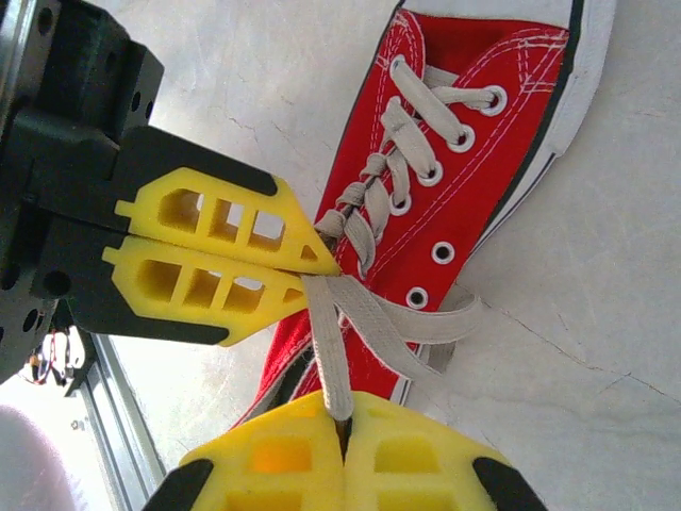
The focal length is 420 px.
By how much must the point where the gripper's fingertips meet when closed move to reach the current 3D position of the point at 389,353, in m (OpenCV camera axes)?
(0.015, -0.006, 0.031)

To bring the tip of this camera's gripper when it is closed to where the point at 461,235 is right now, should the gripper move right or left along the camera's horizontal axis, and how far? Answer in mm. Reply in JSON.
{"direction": "right", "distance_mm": 43}

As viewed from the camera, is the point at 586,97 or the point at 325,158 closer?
the point at 586,97

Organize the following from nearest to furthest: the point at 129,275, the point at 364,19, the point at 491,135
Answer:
the point at 129,275
the point at 491,135
the point at 364,19

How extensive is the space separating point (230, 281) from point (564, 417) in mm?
134

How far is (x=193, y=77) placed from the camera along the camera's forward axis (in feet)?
1.042

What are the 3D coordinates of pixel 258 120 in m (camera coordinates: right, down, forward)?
(-0.050, -0.088, 0.270)

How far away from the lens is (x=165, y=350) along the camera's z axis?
1.042 ft

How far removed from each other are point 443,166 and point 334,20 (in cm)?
14.0

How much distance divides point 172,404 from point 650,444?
28.6 cm

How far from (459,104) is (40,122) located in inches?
4.87

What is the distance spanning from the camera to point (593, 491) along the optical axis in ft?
0.493

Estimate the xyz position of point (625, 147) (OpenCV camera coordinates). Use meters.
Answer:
(0.105, -0.040, 0.150)

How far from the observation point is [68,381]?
396mm

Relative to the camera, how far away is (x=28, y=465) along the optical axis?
1.513 feet

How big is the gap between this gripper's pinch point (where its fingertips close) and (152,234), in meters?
0.064

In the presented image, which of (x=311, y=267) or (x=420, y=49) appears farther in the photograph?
(x=420, y=49)

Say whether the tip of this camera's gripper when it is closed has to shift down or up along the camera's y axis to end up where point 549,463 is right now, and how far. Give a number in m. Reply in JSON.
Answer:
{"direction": "down", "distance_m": 0.044}

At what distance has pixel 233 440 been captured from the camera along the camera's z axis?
69 millimetres

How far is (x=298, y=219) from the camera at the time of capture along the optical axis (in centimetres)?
11.9

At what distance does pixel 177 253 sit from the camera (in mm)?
110

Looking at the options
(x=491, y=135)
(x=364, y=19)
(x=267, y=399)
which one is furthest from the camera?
(x=364, y=19)

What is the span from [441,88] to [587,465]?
147 mm

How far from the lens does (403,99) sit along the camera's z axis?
161mm

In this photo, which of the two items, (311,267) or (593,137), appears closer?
(311,267)

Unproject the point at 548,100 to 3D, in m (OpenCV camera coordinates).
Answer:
(0.070, -0.051, 0.135)

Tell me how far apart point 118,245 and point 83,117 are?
0.039 meters
